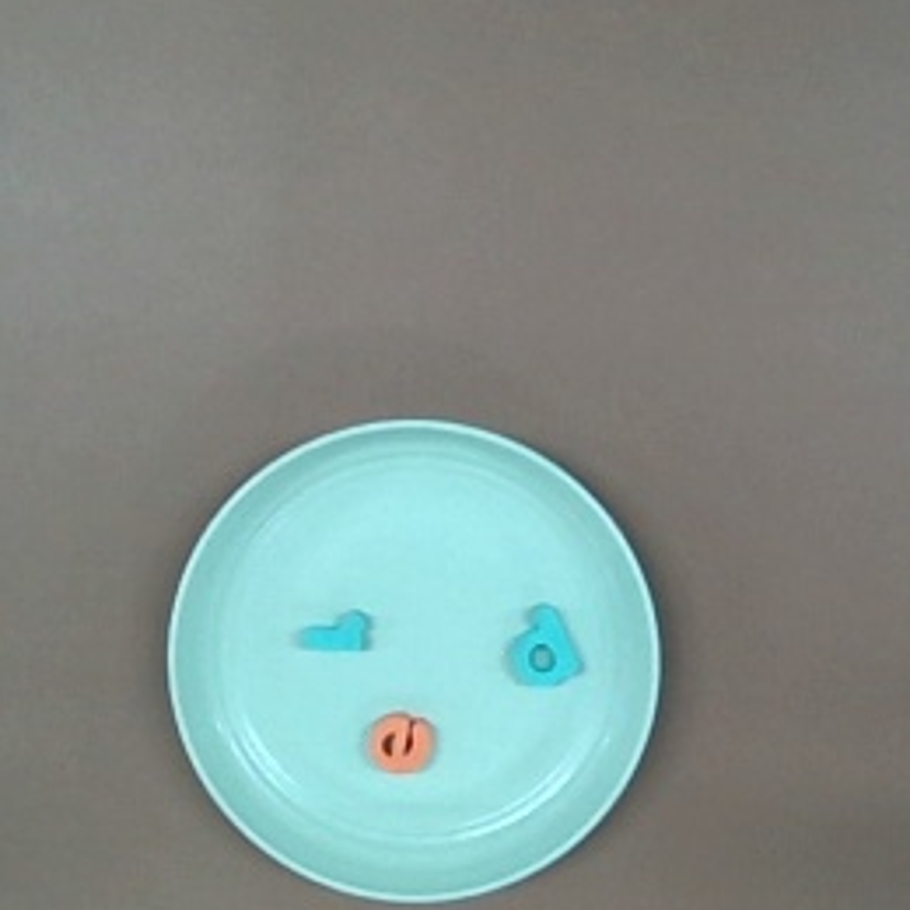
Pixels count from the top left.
* **the green plate located at [411, 645] - width:** 19.9 cm.
